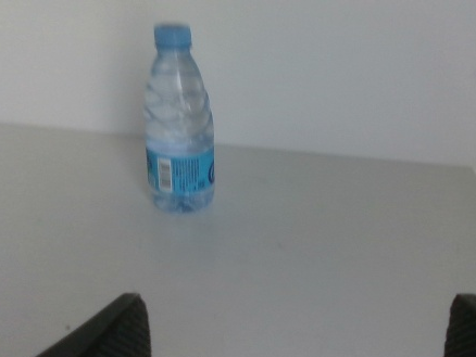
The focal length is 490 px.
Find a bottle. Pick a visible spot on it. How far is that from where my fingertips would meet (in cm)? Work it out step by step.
Where the fingertips would meet: pixel (302, 325), depth ≈ 11.9 cm
Bottle: pixel (179, 135), depth ≈ 44.7 cm
Forward = object depth − fingertip depth = 44.7 − 11.9 = 32.8 cm
Right of the fingertips ≈ -9.4 cm
Down from the fingertips ≈ -8.6 cm
Straight-line distance = √(forward² + right² + down²) = √(32.8² + (-9.4)² + (-8.6)²) = 35.2 cm
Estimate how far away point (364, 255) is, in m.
0.45
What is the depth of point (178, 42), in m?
0.43
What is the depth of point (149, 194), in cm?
51.6
